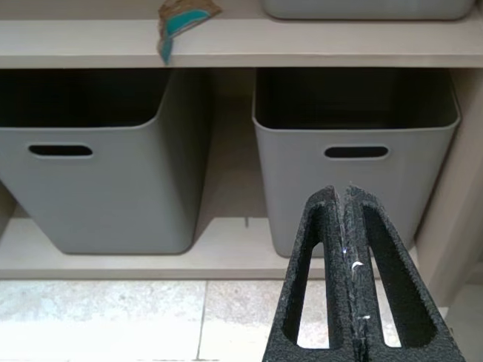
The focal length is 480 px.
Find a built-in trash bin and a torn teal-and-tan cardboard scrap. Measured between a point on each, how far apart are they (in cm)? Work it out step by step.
Built-in trash bin: pixel (344, 133), depth: about 57.9 cm
Torn teal-and-tan cardboard scrap: pixel (190, 7), depth: about 50.1 cm
Gap in the image plane: about 20.5 cm
Depth gap = 57.9 - 50.1 = 7.8 cm
Distance = sqrt(gap in the image plane^2 + depth gap^2) = sqrt(20.5^2 + 7.8^2) = 21.9 cm
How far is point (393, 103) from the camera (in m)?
0.840
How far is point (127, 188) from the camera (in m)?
0.668
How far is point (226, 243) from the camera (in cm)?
84.1
